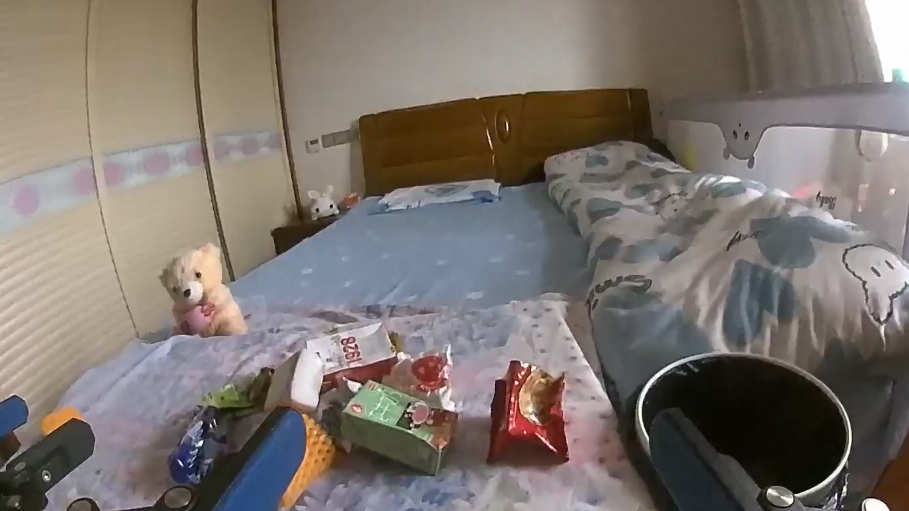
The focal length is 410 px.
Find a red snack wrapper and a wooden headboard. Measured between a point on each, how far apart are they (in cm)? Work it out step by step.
Red snack wrapper: at (528, 397), depth ≈ 31.2 cm
Wooden headboard: at (502, 138), depth ≈ 227.2 cm
Gap in the image plane ≈ 97.2 cm
Depth gap = 227.2 − 31.2 = 196.0 cm
Straight-line distance = √(gap in the image plane² + depth gap²) = √(97.2² + 196.0²) = 218.8 cm
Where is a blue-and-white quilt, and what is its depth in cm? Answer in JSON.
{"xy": [698, 262], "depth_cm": 55.6}
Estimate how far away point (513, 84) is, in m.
2.21
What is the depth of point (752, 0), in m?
1.52
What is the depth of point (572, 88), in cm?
216.4
